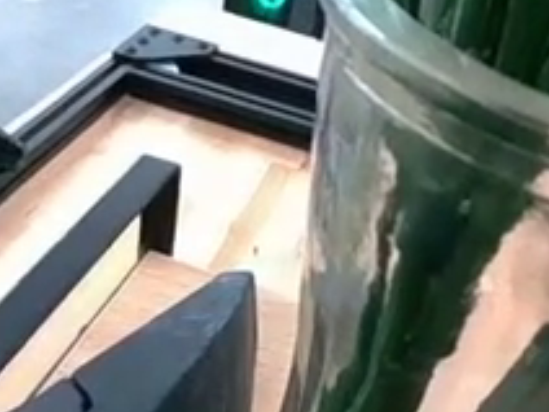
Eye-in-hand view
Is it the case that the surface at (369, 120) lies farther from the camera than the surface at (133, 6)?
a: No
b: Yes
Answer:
a
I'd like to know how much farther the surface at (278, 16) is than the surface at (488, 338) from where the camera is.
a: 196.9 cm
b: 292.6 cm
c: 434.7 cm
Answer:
a
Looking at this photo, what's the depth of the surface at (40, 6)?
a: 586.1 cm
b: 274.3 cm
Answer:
b
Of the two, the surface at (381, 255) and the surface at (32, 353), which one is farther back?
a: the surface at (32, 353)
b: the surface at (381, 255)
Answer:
a
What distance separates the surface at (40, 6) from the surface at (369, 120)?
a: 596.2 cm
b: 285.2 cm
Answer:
b
